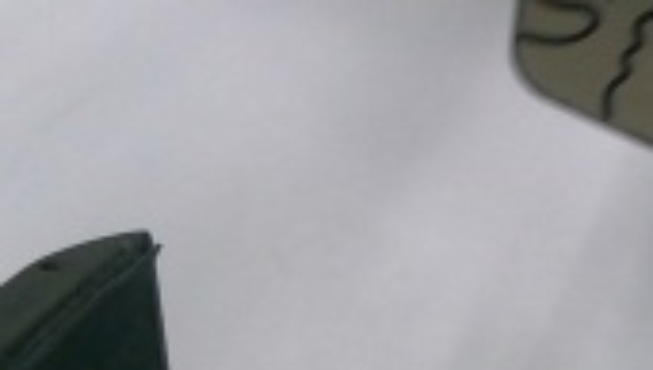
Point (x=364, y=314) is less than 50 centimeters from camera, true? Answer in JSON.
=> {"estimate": true}
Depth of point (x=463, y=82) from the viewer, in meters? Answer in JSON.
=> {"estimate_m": 0.271}
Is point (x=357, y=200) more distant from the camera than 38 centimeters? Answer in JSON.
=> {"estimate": false}
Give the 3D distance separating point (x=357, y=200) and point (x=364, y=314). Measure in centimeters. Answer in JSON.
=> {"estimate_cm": 3.9}
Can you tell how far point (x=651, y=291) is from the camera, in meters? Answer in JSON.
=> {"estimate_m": 0.209}
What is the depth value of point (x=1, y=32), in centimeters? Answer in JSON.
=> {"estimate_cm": 31.3}
